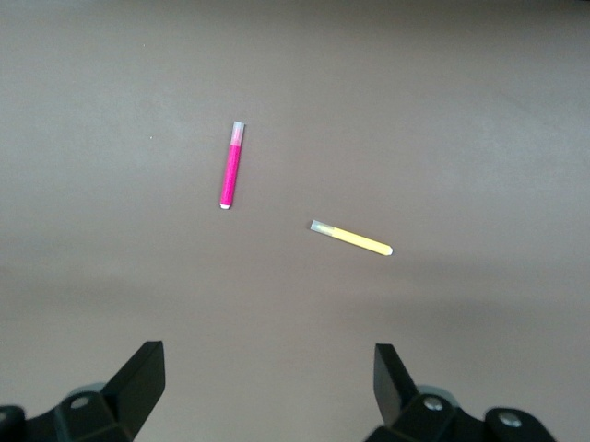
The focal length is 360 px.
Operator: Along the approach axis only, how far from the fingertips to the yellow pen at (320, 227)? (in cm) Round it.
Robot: 40 cm forward.
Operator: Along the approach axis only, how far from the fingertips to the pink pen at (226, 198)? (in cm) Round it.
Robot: 40 cm forward.
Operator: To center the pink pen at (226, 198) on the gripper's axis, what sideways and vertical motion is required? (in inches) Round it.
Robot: The gripper should go 4 in left and 2 in up.
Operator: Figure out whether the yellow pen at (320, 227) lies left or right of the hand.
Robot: Right, judging by the image.
